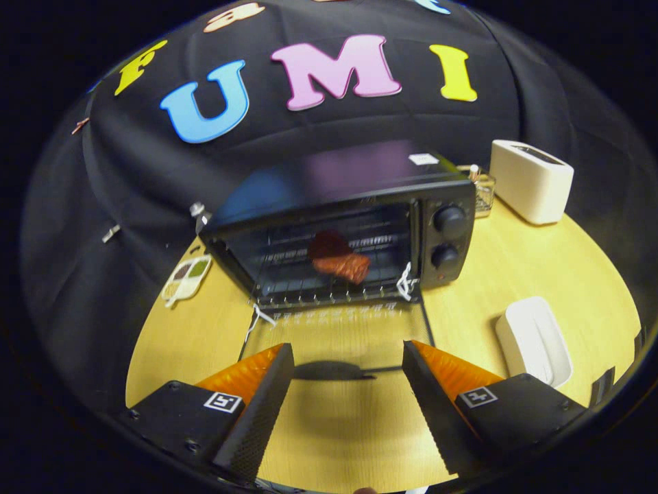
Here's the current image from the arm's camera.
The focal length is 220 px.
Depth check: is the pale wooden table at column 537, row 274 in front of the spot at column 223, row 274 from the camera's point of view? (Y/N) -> Y
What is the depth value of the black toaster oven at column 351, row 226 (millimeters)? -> ~393 mm
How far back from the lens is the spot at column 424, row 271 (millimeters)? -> ~277 mm
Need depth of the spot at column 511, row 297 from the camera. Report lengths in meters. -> ~0.250 m
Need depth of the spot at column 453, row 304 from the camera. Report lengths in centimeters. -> ~27.9 cm
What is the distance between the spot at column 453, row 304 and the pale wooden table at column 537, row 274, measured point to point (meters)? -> ~0.182 m
